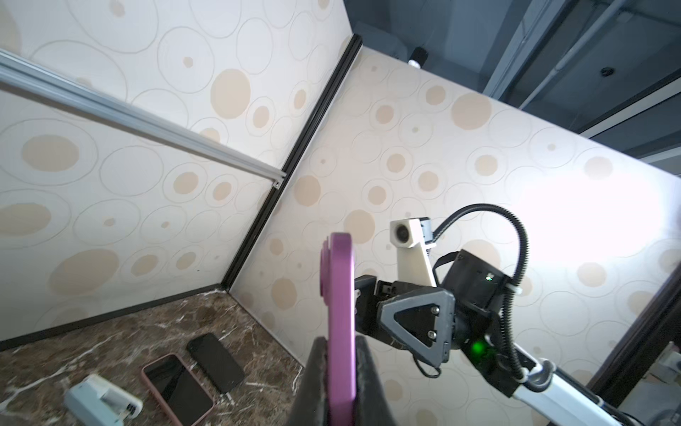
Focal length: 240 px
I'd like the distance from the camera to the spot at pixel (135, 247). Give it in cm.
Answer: 54.9 centimeters from the camera.
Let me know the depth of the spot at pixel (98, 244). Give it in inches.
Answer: I'd say 18.9 inches.
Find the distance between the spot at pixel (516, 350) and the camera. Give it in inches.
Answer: The camera is 12.1 inches from the spot at pixel (516, 350).
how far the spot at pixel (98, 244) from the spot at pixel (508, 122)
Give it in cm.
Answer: Roughly 102.0 centimeters in a straight line.
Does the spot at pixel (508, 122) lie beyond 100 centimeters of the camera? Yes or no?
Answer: No.
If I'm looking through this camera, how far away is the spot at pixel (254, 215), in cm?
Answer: It's roughly 85.5 centimeters from the lens.
